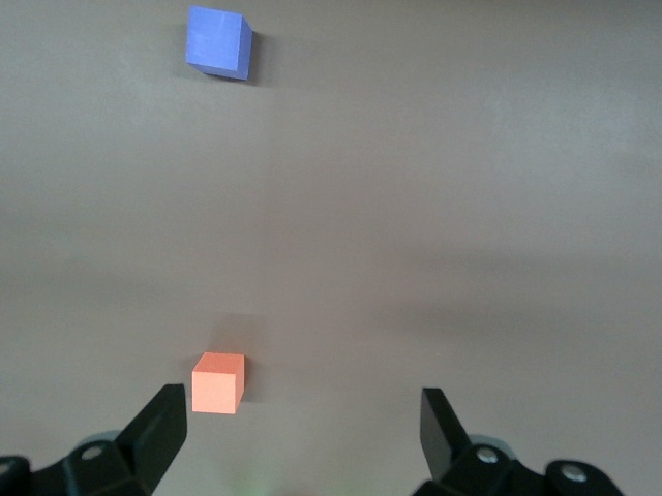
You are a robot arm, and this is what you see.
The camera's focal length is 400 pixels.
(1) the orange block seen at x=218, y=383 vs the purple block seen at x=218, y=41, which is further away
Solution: The orange block
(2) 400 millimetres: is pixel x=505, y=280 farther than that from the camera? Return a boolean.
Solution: True
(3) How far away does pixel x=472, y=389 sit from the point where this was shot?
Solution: 61.7 centimetres
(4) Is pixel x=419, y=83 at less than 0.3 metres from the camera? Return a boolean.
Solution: False
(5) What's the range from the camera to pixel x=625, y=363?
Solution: 61.0 centimetres
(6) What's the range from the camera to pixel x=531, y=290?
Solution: 58.2 centimetres
